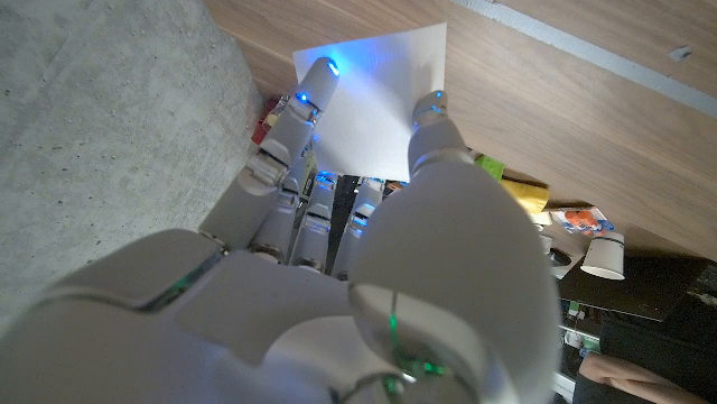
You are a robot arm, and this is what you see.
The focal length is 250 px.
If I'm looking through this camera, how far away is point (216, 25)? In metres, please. 0.524 metres
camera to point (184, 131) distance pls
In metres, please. 0.551 metres
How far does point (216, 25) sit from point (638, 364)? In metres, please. 2.054 metres
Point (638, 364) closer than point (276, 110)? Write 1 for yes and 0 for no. 0
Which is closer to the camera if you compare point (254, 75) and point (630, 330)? Point (254, 75)
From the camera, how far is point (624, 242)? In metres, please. 0.713 metres
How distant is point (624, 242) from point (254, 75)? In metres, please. 1.149 metres
